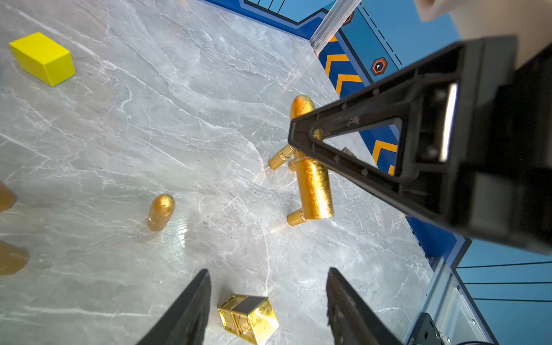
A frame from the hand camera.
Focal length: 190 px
how far forward along the gripper's axis is the gold bullet-shaped lipstick at (162, 209) relative to the finger tips
(in cm) Just the number. Answer: 6
Work out how far the gripper fingertips are from the gold cube at (248, 315). (in cm) Just the number. Answer: 8
Give the horizontal offset in the image from the fingertips to the gold bullet-shaped lipstick at (162, 209). (in cm) Answer: 9 to the left
